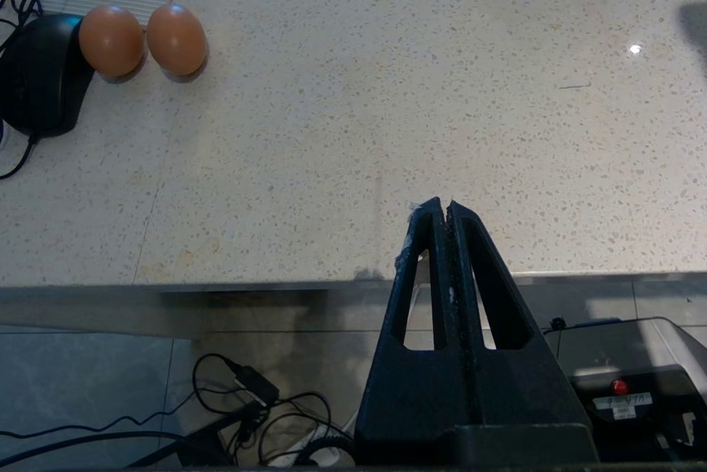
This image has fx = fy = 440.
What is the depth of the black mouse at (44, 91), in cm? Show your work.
Actual size ≈ 10.7 cm
Edges: (44, 15), (44, 136)
Size in the image = 136 - 15 = 121 px
Depth = focal length · actual size / size in the image = 440 · 10.7 / 121 = 38.9 cm
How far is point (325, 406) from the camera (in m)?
1.12
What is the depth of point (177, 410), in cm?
113.6
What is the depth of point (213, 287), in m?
0.34
